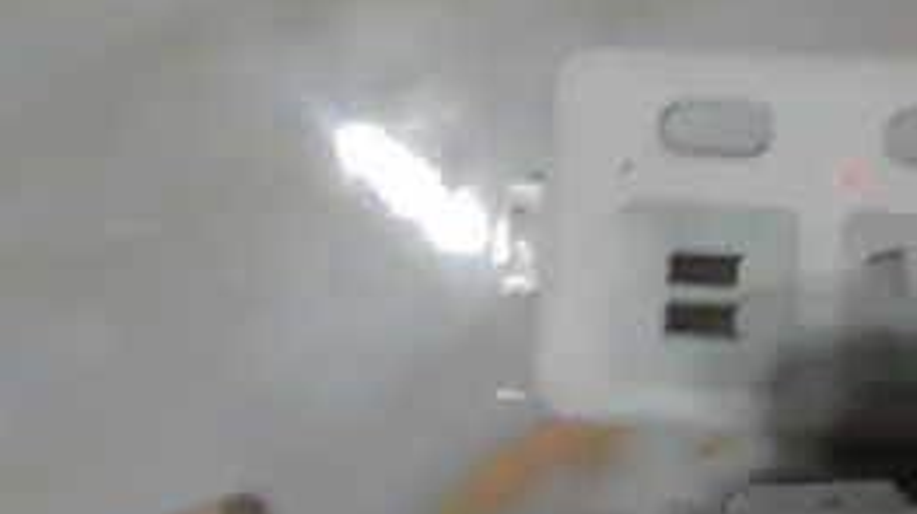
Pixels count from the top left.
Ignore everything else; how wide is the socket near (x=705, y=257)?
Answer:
3.3 centimetres
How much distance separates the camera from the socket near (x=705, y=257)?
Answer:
29.1 centimetres
